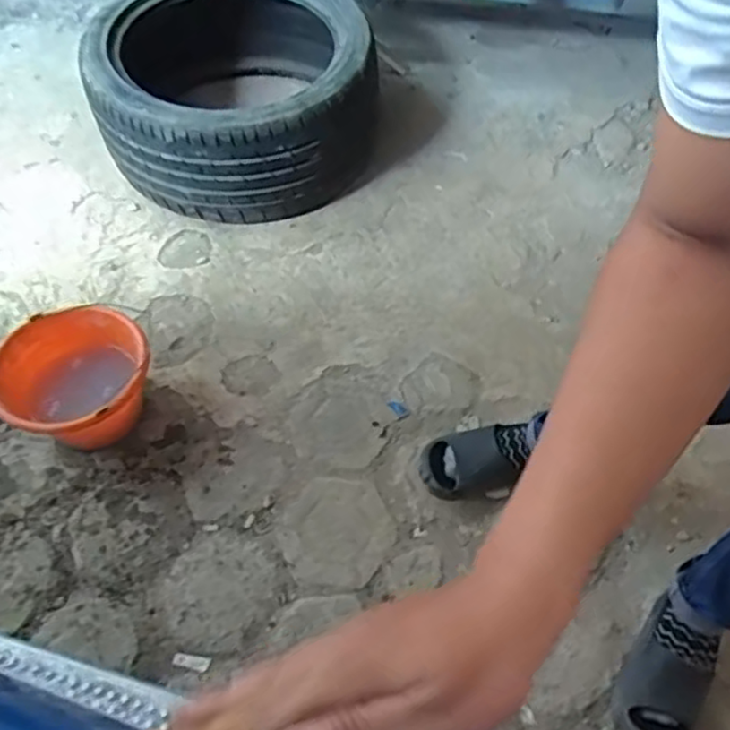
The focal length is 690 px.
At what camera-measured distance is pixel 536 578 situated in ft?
1.038

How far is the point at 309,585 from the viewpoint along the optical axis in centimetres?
111.1

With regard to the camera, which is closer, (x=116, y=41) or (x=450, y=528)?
(x=450, y=528)

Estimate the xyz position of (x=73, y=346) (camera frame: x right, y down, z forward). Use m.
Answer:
(-0.499, -0.032, 1.219)

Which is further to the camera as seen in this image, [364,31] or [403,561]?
[364,31]

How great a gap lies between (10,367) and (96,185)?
58.6 centimetres

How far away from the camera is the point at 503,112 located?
1677 mm

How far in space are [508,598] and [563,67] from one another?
5.722 feet

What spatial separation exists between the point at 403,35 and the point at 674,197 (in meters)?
1.586

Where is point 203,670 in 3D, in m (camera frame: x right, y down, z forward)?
(-0.238, 0.456, 1.039)

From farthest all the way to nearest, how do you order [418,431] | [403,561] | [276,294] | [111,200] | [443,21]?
[443,21]
[111,200]
[276,294]
[418,431]
[403,561]

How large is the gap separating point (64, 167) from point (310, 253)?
0.612 metres

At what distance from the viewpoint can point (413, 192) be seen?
158.5 cm

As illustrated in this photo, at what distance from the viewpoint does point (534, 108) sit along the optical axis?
167.5 centimetres

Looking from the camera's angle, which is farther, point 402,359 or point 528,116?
point 528,116

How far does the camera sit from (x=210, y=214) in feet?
4.976

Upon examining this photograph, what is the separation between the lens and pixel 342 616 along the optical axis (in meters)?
1.073

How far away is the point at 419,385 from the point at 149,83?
0.910 metres

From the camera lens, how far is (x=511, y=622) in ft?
1.002

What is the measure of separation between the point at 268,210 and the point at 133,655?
0.900 meters

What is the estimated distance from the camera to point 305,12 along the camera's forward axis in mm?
1679

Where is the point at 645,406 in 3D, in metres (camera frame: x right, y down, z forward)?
(0.149, 0.022, 0.354)

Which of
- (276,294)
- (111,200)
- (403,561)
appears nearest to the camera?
(403,561)
